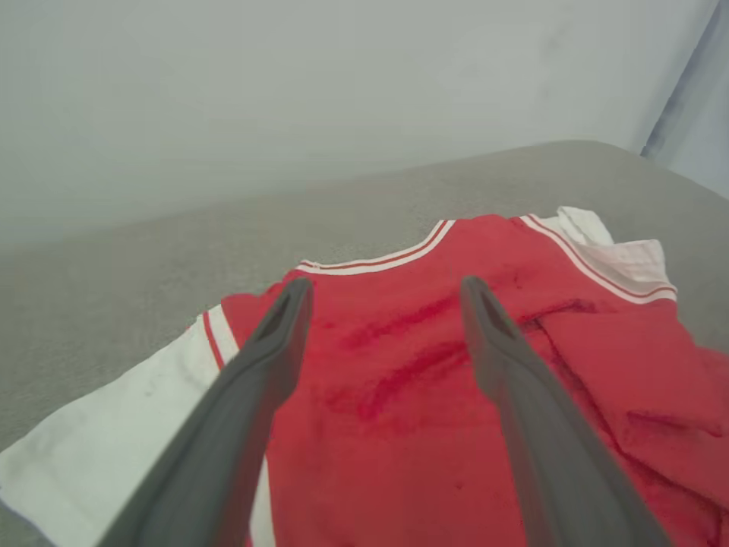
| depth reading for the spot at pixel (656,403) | 18 centimeters. |
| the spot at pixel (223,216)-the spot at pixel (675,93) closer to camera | The spot at pixel (223,216). |
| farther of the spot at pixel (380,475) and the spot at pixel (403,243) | The spot at pixel (403,243). |
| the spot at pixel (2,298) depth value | 29 centimeters. |
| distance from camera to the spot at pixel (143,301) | 29 centimeters. |
